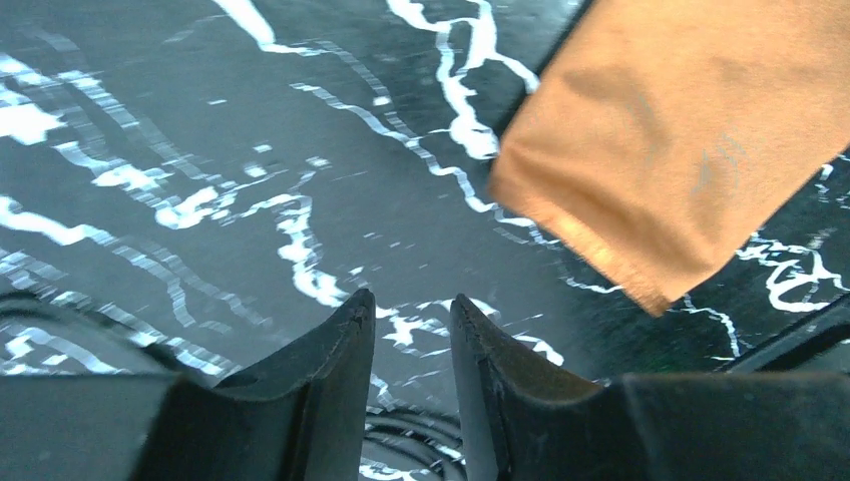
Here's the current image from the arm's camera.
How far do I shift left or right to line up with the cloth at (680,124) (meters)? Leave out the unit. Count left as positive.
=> -0.088
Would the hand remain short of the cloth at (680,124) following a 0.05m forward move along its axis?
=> no
